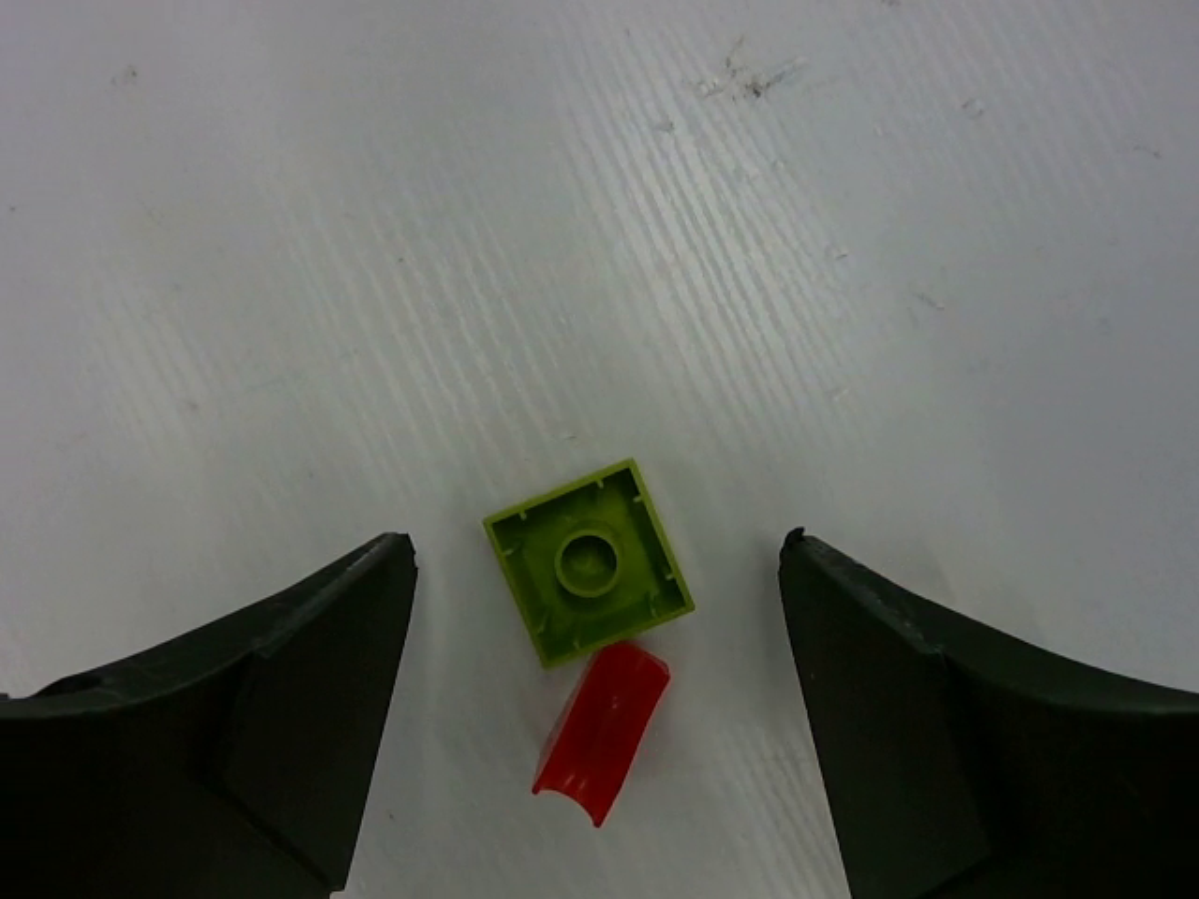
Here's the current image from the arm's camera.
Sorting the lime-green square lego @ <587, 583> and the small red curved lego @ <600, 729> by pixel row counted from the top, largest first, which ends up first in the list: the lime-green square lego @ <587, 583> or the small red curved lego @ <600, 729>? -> The small red curved lego.
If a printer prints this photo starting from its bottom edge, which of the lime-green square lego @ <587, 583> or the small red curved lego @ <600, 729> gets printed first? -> The small red curved lego.
